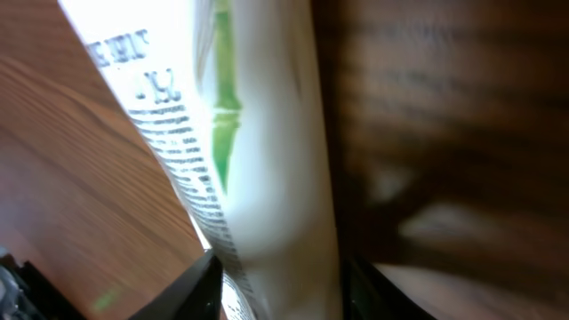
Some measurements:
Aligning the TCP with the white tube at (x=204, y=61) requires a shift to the left.
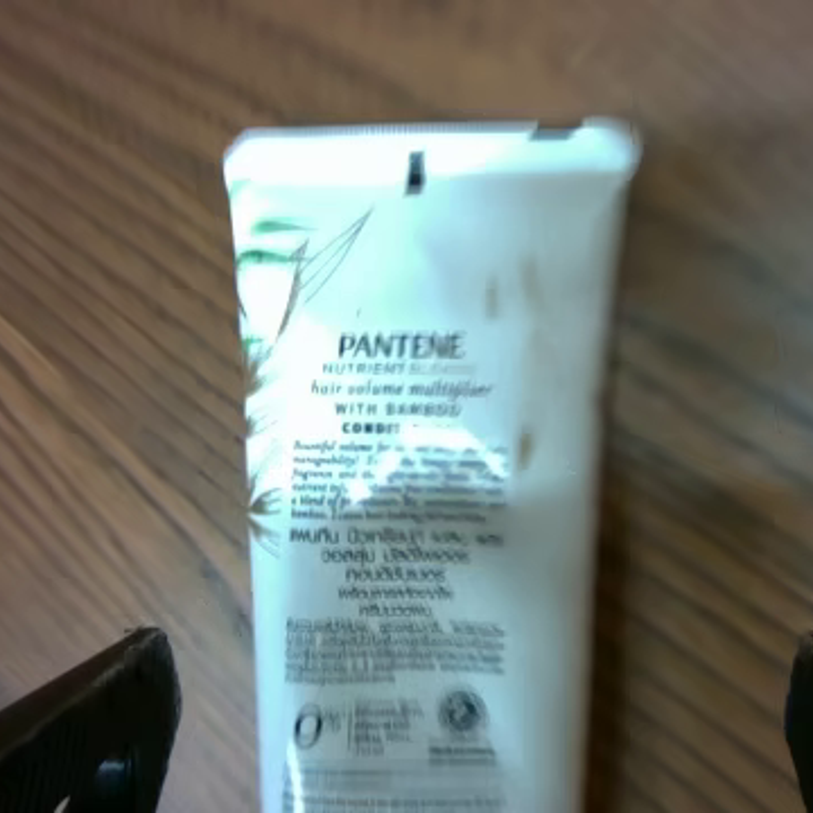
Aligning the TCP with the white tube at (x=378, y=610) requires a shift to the left.
